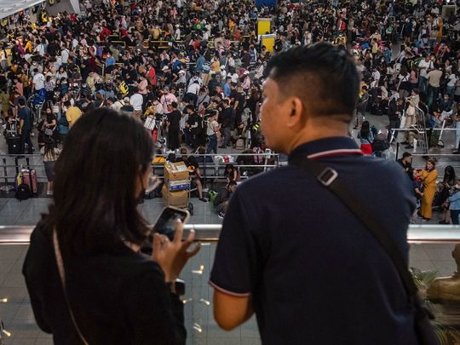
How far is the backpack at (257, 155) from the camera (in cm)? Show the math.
Endpoints: (257, 146), (259, 164)
Physical span ≈ 39.9 cm
Span in pixels = √((259 - 257)² + (164 - 146)²) = 18 px
Focal length ≈ 550 px
Distance from the camera = focal length · physical span / span in pixels = 550 · 39.9 / 18 = 1219.2 cm
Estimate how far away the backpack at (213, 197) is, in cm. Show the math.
Endpoints: (212, 189), (212, 204)
Physical span ≈ 30.0 cm
Span in pixels = 204 - 189 = 15 px
Distance from the camera = focal length · physical span / span in pixels = 550 · 30.0 / 15 = 1100.0 cm
